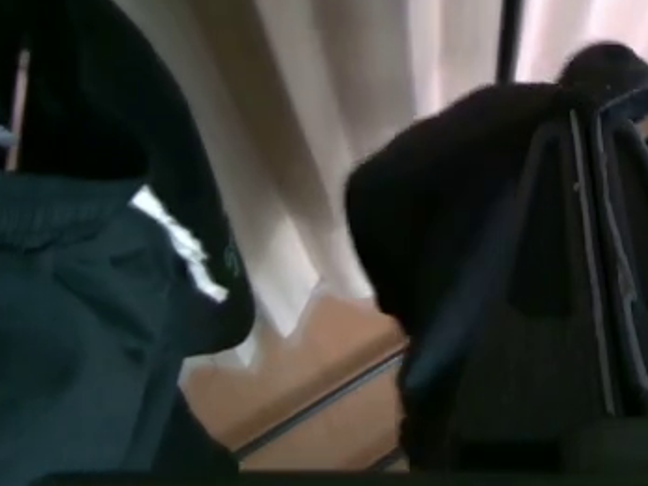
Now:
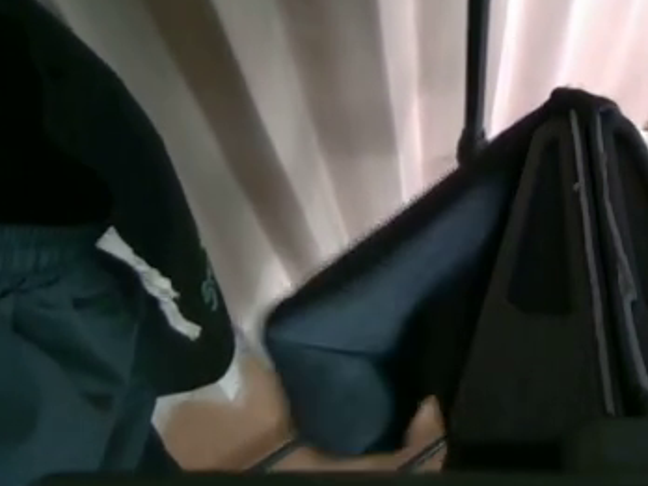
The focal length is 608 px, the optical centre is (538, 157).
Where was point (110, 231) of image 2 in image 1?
[144, 189]
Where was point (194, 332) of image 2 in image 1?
[221, 295]
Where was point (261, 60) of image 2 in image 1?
[287, 26]
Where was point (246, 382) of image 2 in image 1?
[264, 349]
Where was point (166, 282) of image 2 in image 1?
[196, 243]
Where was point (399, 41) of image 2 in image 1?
[424, 12]
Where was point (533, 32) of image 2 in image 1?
[557, 7]
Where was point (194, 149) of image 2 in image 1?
[218, 115]
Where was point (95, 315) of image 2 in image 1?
[129, 273]
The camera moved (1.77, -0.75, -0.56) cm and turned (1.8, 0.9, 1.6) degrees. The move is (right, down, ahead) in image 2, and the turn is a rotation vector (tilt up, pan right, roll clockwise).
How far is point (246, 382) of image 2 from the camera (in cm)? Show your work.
In image 1: (264, 349)
Lens distortion: small
Without the rotation = (264, 349) rotated by (-1.8, -0.9, -1.6) degrees = (255, 380)
Parallax in x = 255 - 246 = 9 px, too small to triangulate
Estimated depth ≈ 121.7 cm
